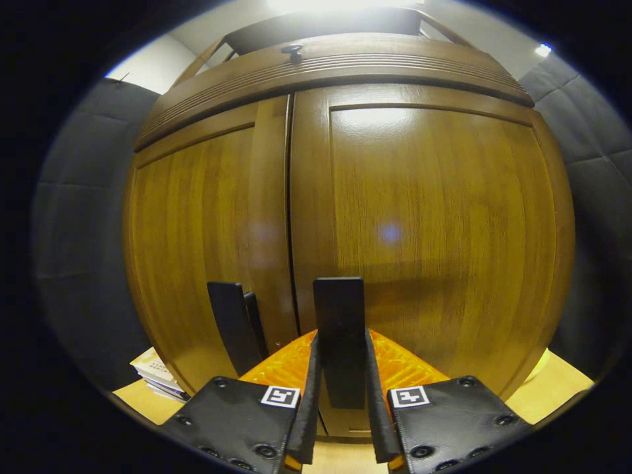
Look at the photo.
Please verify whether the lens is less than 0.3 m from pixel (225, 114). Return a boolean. true
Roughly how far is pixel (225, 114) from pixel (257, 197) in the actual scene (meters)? They're about 0.123 m apart.
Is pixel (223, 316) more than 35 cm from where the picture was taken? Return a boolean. false
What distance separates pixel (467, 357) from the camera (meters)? I'd estimate 0.129 m.
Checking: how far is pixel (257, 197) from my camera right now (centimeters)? Roughly 17.0 cm from the viewpoint.
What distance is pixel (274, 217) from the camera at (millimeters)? Maybe 166 mm.
